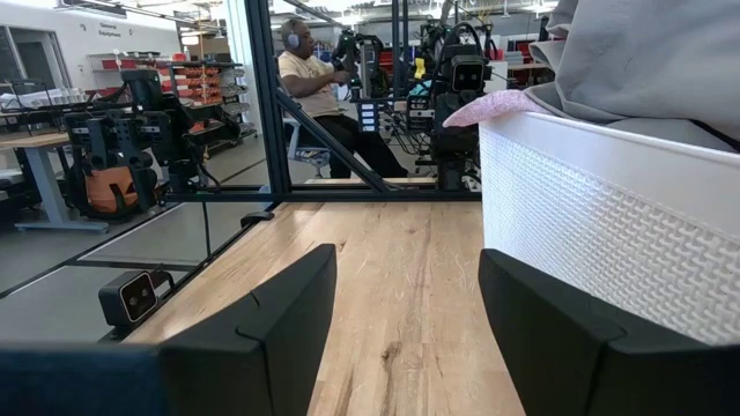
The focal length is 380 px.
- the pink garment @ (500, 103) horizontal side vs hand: right
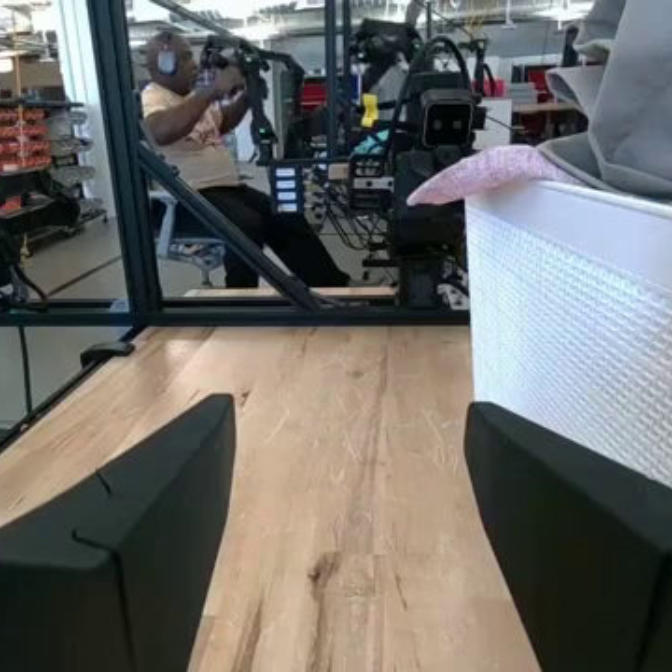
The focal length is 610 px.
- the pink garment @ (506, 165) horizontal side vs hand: right
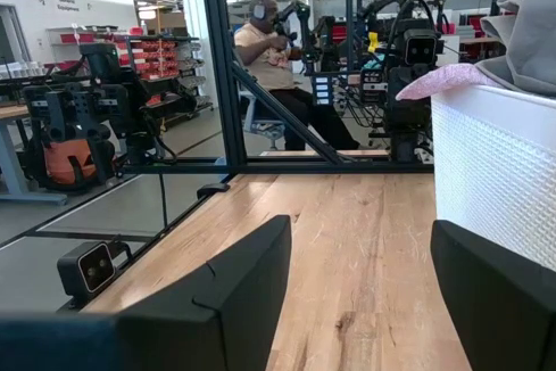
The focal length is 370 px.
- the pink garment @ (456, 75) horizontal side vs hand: right
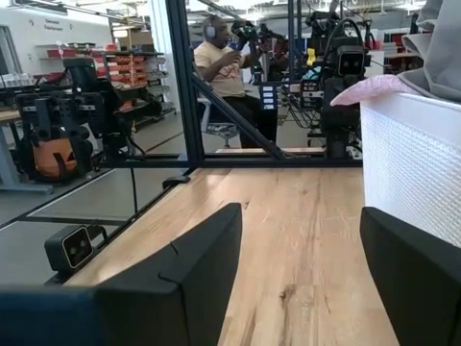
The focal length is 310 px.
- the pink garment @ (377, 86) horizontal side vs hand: right
